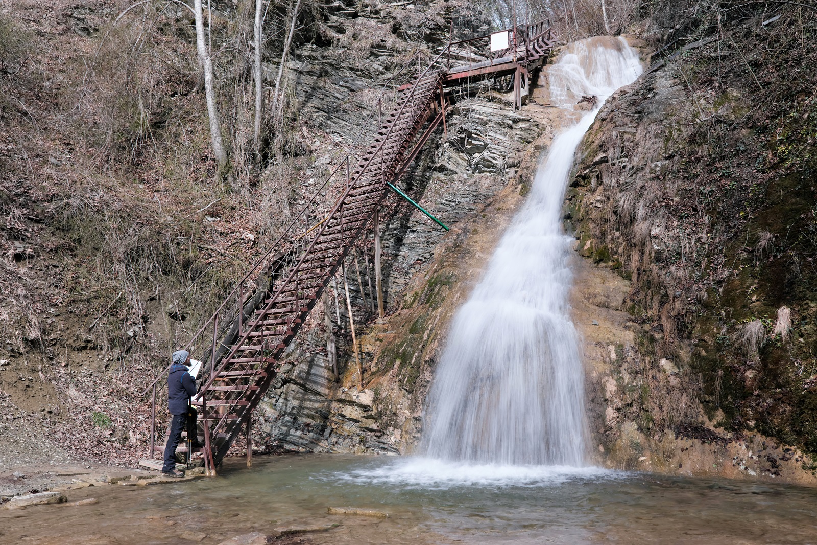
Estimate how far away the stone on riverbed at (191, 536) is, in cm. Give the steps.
Edge pixels: (182, 533), (205, 537)
Actual span ≈ 21.7 cm
Span in pixels = √((205 - 182)² + (537 - 533)²) = 23 px
Focal length ≈ 510 px
Distance = focal length × actual span / span in pixels = 510 × 21.7 / 23 = 481.2 cm
